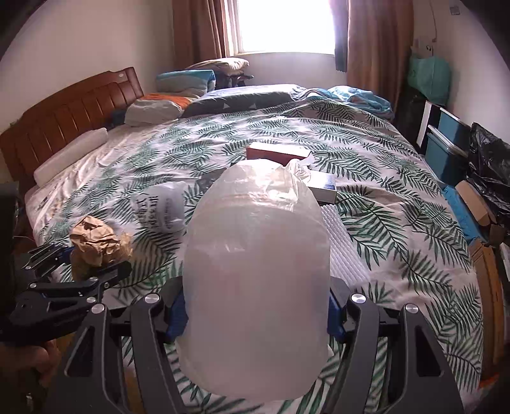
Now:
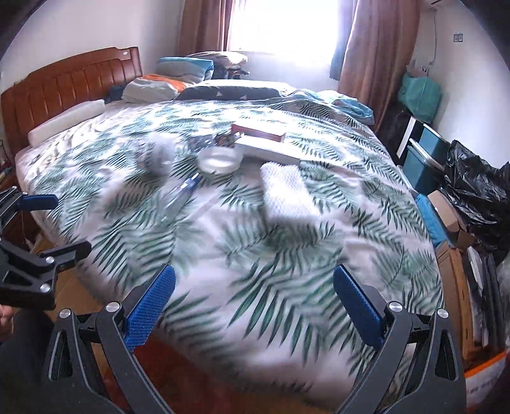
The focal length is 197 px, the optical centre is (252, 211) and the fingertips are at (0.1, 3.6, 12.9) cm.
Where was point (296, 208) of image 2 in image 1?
[343, 272]
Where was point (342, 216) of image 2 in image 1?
[391, 267]
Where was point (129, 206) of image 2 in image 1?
[143, 280]
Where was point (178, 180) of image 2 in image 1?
[194, 239]
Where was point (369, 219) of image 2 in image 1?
[418, 260]
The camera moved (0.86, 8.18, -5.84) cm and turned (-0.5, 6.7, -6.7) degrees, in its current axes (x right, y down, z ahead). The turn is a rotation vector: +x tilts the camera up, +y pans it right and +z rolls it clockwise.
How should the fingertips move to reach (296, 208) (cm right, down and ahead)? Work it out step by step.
In image 1: (343, 272)
Lens distortion: too large to triangulate
Estimated depth ≈ 26.8 cm
Right of the camera ≈ 6.2 cm
Down from the camera ≈ -0.5 cm
Offset = (right, down, depth) - fingertips = (6.2, -0.5, 26.8) - (0.1, 3.6, 12.9) = (6.1, -4.1, 13.9) cm
Would closing now pinch that exact spot? no
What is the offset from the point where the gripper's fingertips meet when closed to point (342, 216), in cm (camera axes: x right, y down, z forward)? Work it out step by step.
In image 1: (391, 267)
Lens distortion: too large to triangulate
Estimated depth ≈ 27.8 cm
Right of the camera ≈ 13.7 cm
Down from the camera ≈ 0.7 cm
Offset = (right, down, depth) - fingertips = (13.7, 0.7, 27.8) - (0.1, 3.6, 12.9) = (13.6, -2.9, 14.9) cm
Would closing now pinch that exact spot? no
